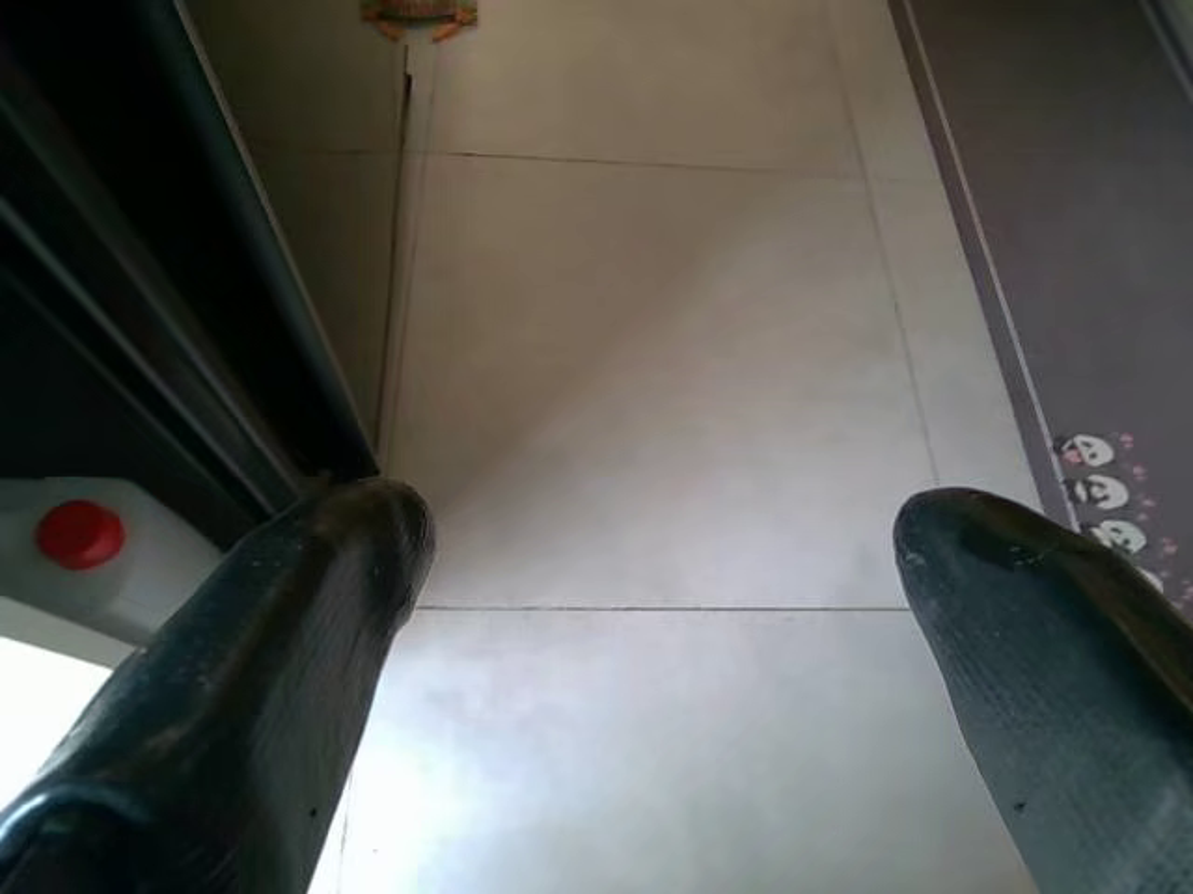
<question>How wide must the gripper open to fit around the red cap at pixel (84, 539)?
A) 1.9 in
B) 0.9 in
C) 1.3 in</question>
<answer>A</answer>
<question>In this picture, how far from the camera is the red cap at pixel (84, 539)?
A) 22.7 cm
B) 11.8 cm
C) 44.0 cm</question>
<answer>C</answer>
